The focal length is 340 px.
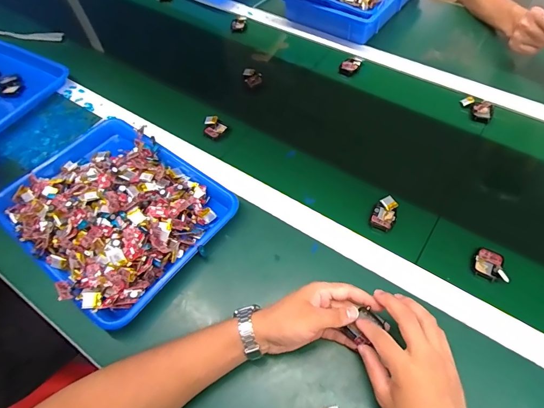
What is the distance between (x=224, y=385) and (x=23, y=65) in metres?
0.783

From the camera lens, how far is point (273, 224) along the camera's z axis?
519 mm

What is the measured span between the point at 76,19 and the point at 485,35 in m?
1.323

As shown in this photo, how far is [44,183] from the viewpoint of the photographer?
57.5cm

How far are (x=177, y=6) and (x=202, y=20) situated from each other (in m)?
0.070

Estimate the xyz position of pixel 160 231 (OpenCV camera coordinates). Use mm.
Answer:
(-155, 39, 497)

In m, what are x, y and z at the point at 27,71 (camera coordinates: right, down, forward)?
(-0.515, -0.281, 0.773)

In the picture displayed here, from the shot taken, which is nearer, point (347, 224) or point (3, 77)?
point (347, 224)

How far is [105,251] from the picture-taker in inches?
18.82

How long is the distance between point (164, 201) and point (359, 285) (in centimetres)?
30.3

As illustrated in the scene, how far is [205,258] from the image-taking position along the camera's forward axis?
502mm

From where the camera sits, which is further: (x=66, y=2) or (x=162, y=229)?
(x=66, y=2)

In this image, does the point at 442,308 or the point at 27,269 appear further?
the point at 27,269

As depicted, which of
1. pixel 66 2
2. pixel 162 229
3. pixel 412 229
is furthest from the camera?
pixel 66 2

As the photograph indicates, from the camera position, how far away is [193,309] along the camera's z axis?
1.567 feet

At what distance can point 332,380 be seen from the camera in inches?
15.99

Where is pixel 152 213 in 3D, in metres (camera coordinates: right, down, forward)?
(-0.169, 0.014, 0.504)

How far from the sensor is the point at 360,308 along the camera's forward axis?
393mm

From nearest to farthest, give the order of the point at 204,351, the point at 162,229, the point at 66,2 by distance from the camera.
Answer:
the point at 204,351 < the point at 162,229 < the point at 66,2

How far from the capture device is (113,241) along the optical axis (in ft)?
1.597

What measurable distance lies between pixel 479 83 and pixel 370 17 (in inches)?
10.73

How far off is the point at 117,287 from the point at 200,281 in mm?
107

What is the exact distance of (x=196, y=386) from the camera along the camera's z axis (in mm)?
390
